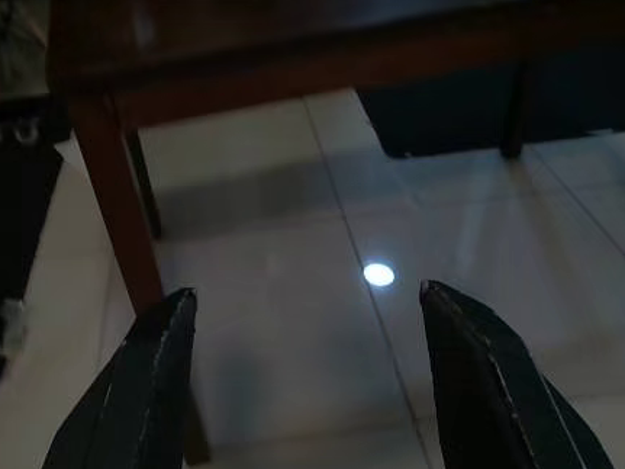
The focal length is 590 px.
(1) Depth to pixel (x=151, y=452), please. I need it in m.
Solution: around 0.074 m
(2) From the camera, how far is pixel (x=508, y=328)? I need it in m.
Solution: around 0.107 m
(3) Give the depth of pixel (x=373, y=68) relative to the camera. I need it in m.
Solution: around 0.527 m
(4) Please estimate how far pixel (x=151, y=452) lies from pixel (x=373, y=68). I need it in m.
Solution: around 0.491 m
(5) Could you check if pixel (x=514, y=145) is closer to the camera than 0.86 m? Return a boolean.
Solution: false
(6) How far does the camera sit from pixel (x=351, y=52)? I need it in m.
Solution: around 0.509 m
